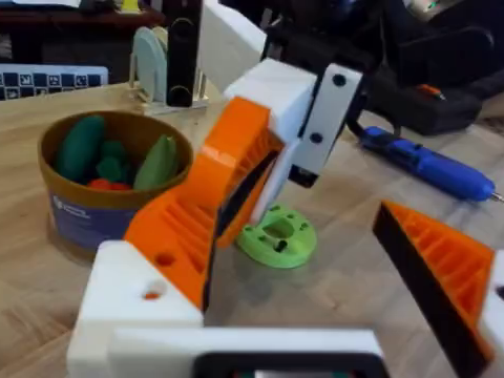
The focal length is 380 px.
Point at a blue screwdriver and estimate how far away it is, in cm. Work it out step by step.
Position in the image: (426, 167)
Edges: (424, 180), (437, 153)
Size in pixels = √((437 - 424)² + (180 - 153)²) = 30 px
Physical size ≈ 4.5 cm
Distance = focal length × physical size / size in pixels = 380 × 4.5 / 30 = 57.0 cm
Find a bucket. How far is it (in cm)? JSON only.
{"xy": [79, 214], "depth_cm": 30.7}
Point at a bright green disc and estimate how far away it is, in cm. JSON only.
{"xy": [276, 236], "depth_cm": 41.7}
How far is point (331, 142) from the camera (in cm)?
22.4
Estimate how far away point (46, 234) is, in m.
0.373
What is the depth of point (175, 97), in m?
0.362
